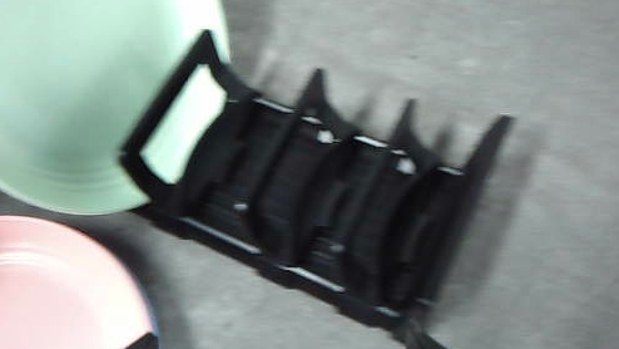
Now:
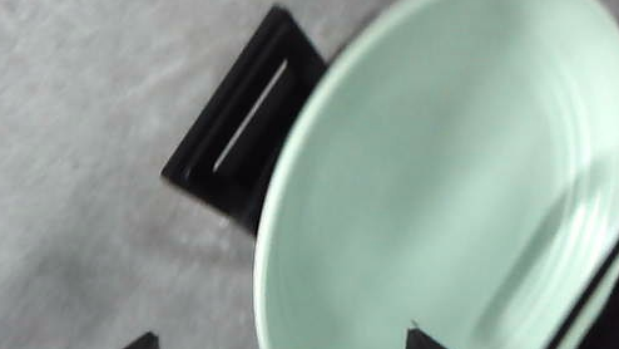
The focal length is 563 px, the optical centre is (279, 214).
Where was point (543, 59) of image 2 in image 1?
out of view
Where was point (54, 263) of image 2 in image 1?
out of view
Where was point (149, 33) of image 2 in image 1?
out of view
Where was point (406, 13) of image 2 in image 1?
out of view
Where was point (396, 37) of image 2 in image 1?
out of view
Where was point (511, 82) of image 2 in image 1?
out of view
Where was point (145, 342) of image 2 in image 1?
on the gripper
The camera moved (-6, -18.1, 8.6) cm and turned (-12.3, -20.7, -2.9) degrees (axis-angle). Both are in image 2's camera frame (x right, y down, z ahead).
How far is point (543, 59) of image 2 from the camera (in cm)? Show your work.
In image 1: out of view, so can't triangulate
Depth by eye ~ 22.8 cm
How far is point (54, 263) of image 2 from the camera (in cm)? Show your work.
In image 1: out of view, so can't triangulate
Depth by eye ~ 43.9 cm
